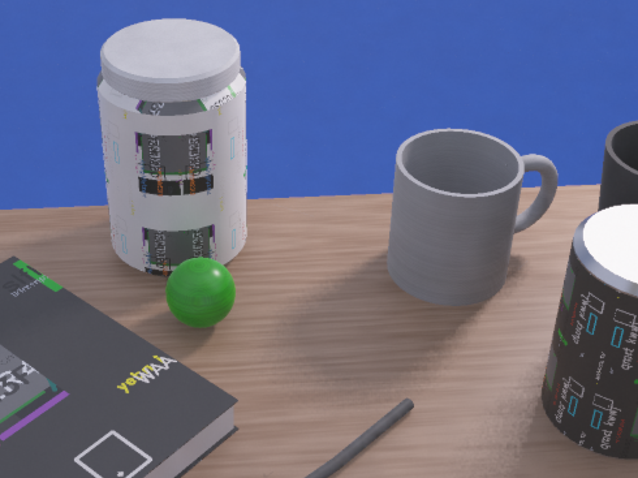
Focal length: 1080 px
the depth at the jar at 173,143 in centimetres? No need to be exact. 59 cm
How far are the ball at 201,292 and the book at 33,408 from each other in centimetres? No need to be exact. 11 cm
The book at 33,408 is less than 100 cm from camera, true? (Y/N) Y
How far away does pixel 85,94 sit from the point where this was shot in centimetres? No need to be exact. 272 cm
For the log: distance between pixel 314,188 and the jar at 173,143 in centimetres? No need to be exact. 183 cm
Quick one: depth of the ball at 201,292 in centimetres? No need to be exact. 59 cm
